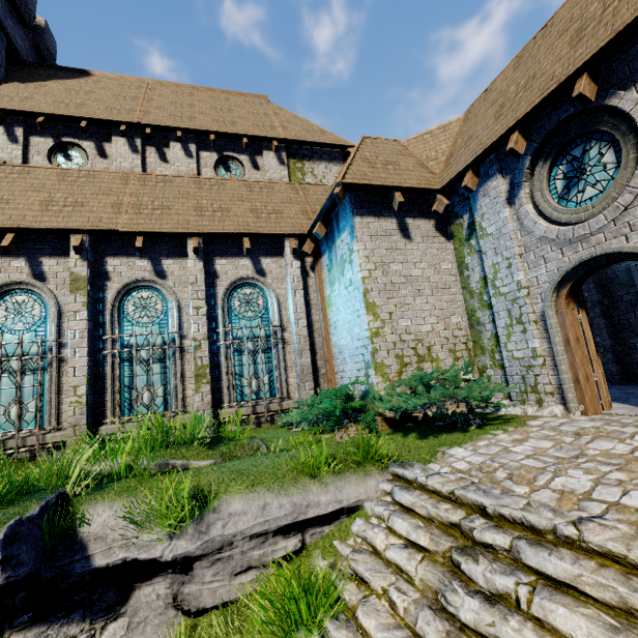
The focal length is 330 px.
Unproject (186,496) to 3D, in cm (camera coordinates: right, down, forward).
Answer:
(-184, 247, 461)

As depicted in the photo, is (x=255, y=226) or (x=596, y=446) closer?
(x=596, y=446)

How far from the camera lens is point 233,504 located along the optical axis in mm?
4832

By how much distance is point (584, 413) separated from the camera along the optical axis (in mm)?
6392

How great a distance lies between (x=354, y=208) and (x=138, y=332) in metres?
7.02

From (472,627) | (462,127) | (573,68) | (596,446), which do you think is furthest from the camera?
(462,127)

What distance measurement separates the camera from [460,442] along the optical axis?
6.27 meters

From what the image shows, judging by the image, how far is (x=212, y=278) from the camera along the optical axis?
33.8 ft

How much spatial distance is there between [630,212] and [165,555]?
28.7ft

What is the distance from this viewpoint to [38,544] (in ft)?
13.4

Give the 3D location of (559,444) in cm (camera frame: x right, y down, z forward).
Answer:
(375, 195, 522)

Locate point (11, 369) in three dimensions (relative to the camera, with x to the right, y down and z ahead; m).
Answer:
(-7.89, 1.28, 8.42)

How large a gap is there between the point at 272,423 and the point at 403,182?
7.83 meters

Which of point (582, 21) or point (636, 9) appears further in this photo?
point (582, 21)

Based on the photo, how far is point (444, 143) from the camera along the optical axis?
1055 cm

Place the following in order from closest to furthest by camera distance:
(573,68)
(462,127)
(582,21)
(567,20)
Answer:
(573,68) < (582,21) < (567,20) < (462,127)

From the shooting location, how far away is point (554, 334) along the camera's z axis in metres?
6.65

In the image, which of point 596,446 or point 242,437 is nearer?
point 596,446

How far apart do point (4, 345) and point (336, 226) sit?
30.8ft

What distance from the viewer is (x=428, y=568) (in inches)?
151

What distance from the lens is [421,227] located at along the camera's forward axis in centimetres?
932

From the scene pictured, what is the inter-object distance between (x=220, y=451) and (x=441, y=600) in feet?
14.7

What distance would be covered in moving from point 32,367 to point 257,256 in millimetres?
6783
